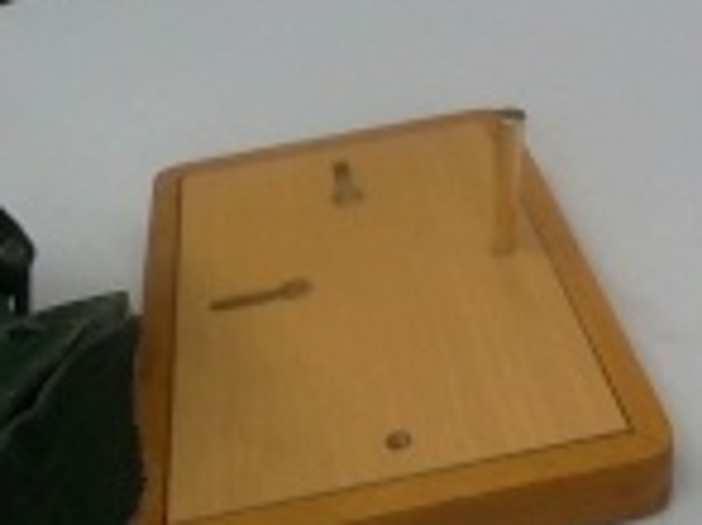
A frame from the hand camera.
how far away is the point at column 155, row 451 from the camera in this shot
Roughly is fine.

0.24 m

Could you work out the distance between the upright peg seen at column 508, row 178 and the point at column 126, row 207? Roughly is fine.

0.16 m

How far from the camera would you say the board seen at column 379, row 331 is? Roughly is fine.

0.26 m

